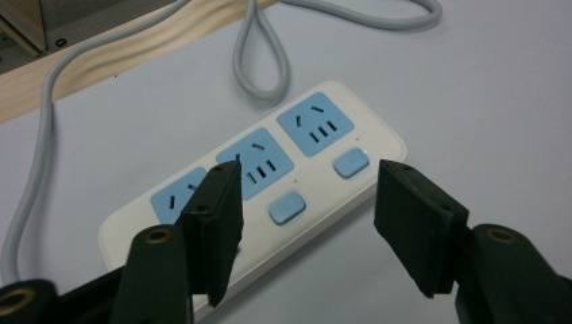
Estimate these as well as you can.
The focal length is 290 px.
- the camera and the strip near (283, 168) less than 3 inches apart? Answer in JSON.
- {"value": false}
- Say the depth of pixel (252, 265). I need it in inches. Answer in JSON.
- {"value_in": 5.5}
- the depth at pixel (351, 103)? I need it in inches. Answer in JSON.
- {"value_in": 6.9}
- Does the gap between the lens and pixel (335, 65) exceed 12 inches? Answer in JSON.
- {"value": false}
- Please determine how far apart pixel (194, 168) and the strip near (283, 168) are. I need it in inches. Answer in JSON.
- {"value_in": 2.0}
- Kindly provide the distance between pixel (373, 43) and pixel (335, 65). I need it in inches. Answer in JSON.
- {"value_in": 1.5}
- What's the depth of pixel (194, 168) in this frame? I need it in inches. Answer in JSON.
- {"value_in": 6.5}
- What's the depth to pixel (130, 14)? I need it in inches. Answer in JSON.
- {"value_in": 53.4}
